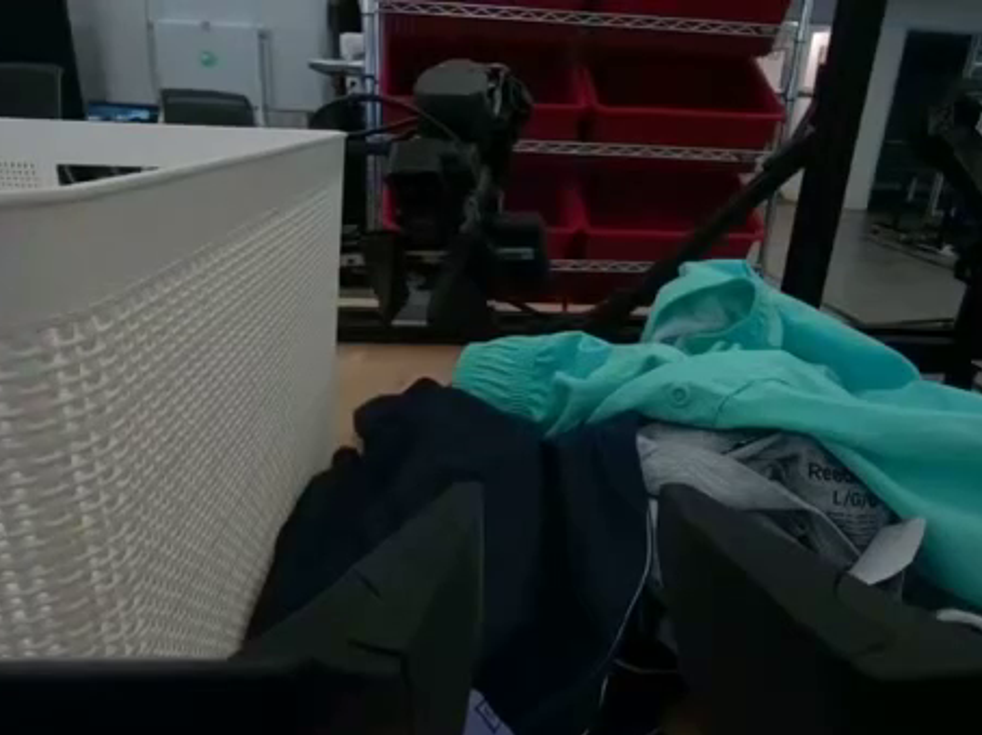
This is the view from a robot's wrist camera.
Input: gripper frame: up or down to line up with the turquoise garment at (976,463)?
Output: The gripper should go down.
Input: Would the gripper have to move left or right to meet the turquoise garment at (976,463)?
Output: Should be right.
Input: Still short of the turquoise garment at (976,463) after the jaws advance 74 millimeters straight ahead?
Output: yes
